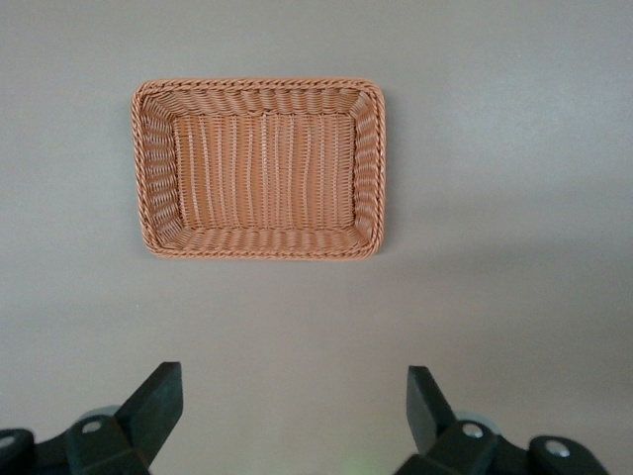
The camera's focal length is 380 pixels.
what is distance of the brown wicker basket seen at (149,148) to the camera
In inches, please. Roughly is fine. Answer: 21in
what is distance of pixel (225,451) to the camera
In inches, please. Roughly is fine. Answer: 26in
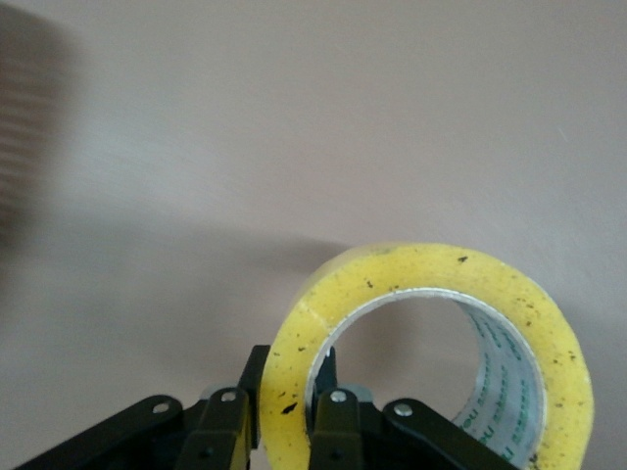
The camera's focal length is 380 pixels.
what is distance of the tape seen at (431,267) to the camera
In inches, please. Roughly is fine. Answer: 5in
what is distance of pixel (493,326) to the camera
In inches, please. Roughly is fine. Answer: 5in
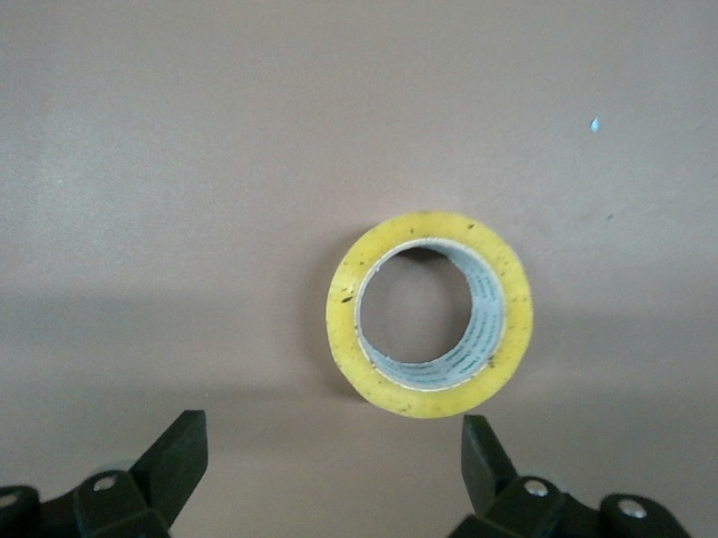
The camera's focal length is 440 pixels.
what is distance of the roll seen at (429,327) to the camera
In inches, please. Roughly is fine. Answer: 11in
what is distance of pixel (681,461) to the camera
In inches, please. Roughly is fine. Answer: 11in
